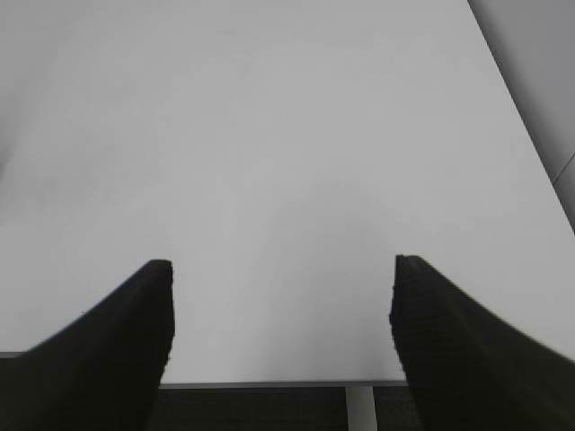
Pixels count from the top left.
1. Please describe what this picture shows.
The picture shows a wide, bare, pale surface resembling a tabletop, with two dark, blurry gripper fingers reaching in from the bottom of the view.
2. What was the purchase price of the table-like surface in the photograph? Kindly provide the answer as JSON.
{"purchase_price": null, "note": "The price cannot be determined from the photograph."}
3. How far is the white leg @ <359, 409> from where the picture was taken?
115.7 cm
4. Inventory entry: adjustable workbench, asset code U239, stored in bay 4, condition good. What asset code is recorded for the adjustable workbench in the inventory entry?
U239
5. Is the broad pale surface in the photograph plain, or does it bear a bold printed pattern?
Plain, with no bold pattern
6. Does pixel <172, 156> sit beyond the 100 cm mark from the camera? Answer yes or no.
No
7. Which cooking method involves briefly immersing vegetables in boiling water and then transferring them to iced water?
Blanching
